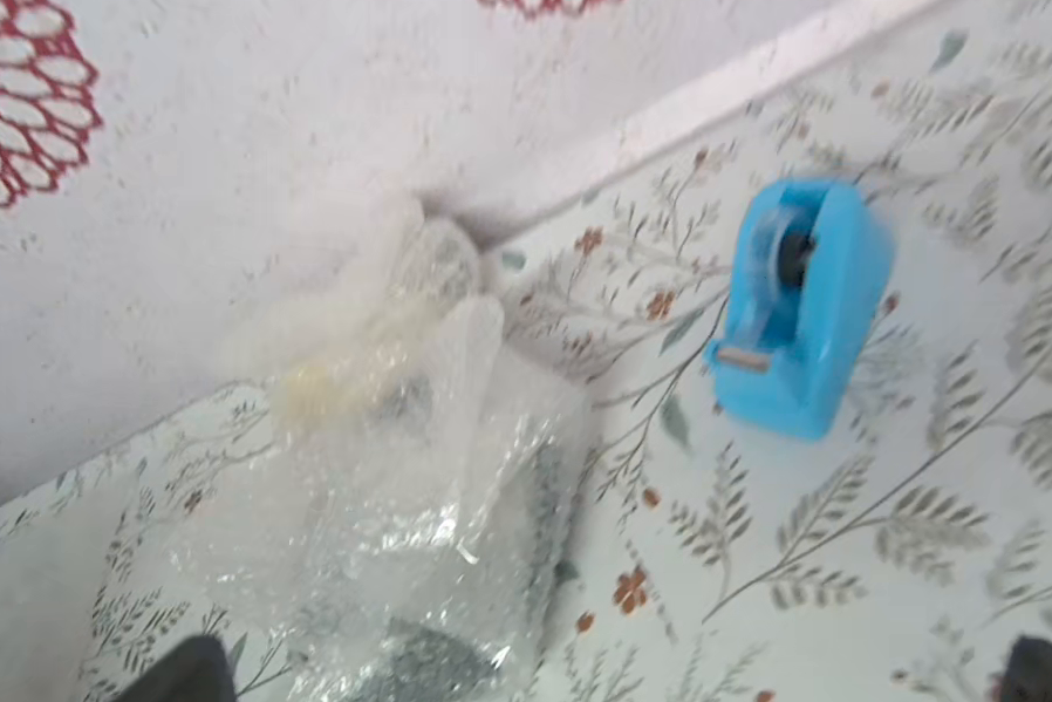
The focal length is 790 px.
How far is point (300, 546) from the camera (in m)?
0.344
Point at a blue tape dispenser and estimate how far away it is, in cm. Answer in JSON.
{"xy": [810, 275], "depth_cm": 32.7}
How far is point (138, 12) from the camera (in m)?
0.430
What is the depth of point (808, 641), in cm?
28.3
